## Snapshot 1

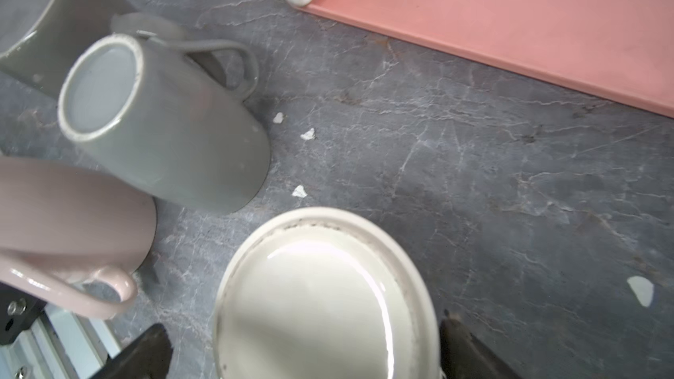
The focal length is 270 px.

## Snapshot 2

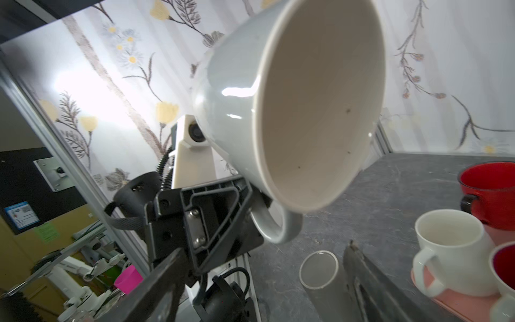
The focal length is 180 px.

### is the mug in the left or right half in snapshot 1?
left

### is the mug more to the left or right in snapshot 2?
right

